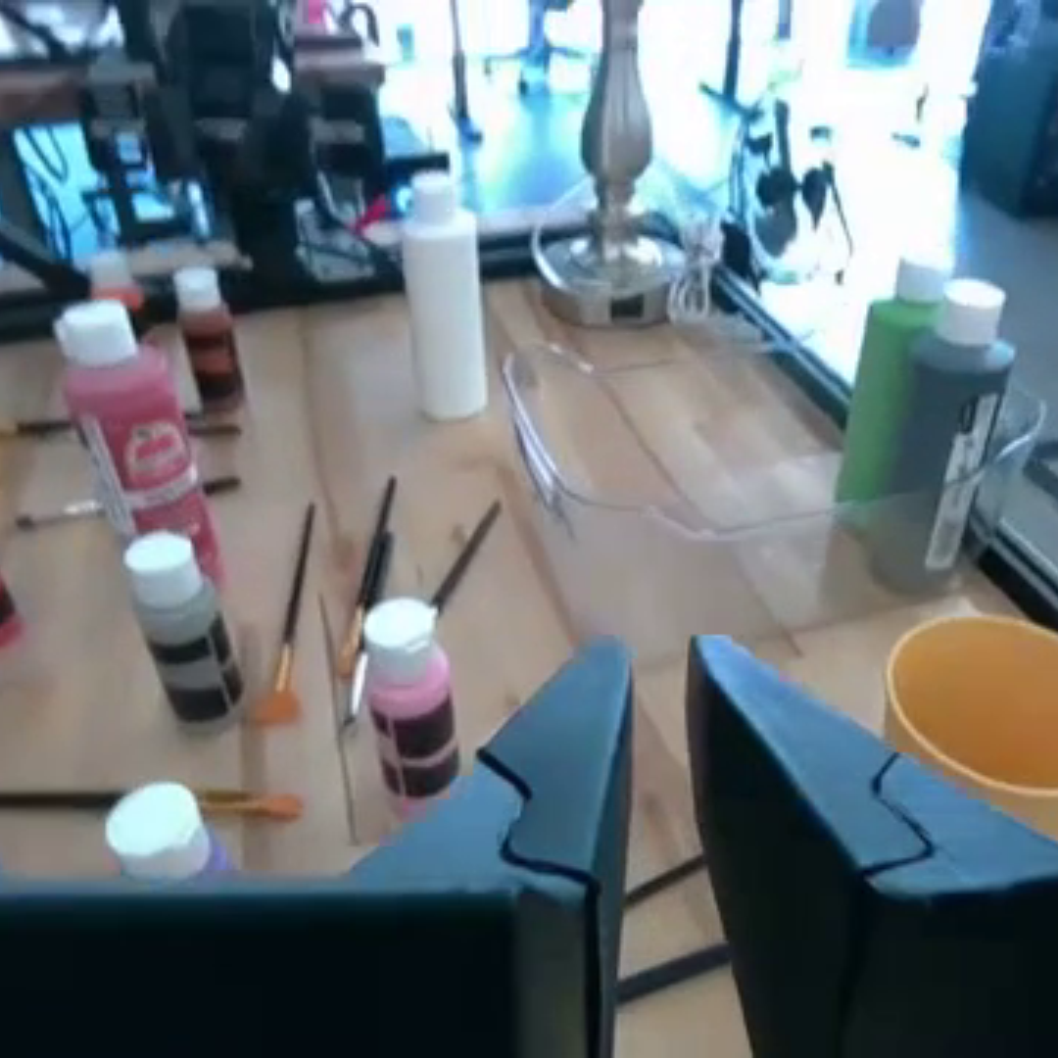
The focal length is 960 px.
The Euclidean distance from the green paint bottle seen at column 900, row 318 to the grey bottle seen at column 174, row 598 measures 0.368 m.
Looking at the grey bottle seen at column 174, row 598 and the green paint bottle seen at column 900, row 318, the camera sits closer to the grey bottle.
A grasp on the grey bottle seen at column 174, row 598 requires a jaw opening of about 0.032 m.
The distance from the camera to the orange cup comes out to 0.358 m.
